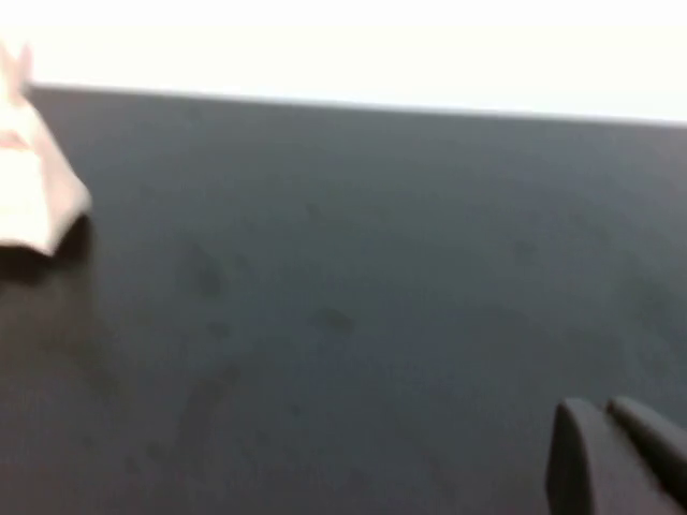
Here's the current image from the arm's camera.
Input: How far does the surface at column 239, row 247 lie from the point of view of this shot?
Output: 41.4 centimeters
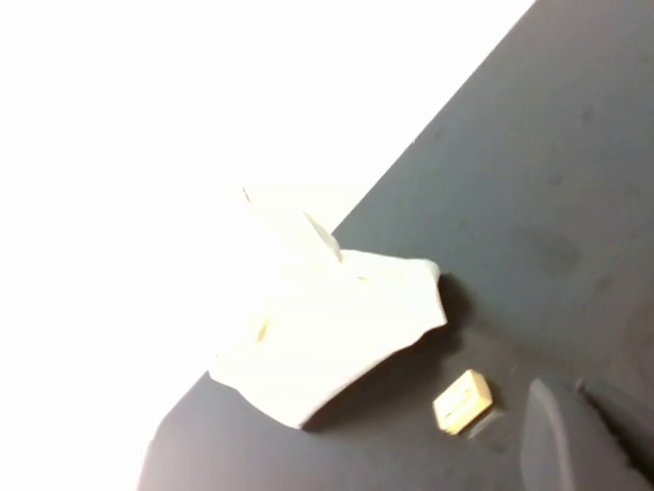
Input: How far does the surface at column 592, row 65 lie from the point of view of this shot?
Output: 44.6 centimeters
